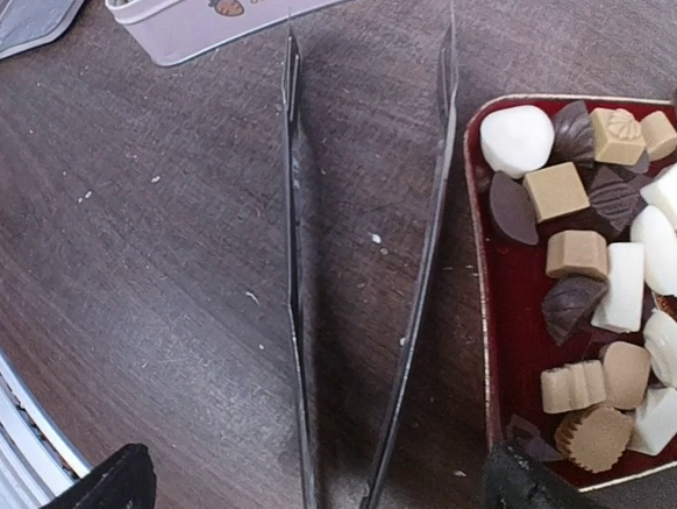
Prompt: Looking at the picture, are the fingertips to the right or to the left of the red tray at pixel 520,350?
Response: Left

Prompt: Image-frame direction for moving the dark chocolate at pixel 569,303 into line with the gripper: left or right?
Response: Left

